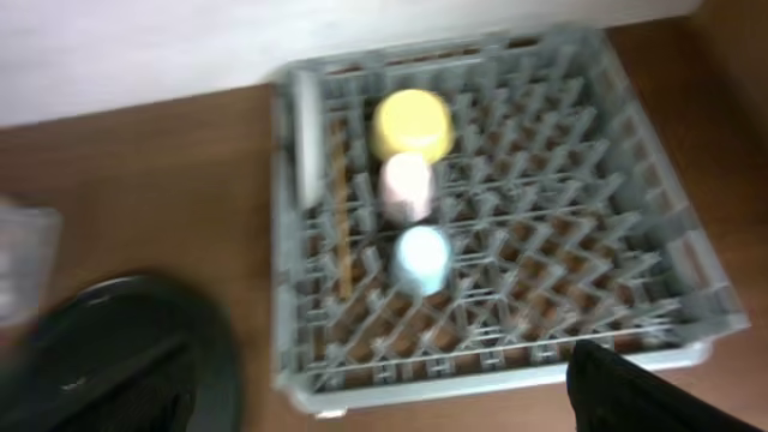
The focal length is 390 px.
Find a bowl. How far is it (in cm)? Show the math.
Pixel: (412, 124)
Edge pixels: (372, 126), (453, 126)
Size in pixels = 453 − 372 = 81 px
Real size ≈ 11.4 cm
Distance from the camera = focal length × real size / size in pixels = 390 × 11.4 / 81 = 54.9 cm
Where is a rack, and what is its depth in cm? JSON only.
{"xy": [624, 216], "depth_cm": 53.8}
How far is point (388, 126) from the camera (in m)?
0.538
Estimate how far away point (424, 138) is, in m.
0.529
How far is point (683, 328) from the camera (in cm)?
46.3
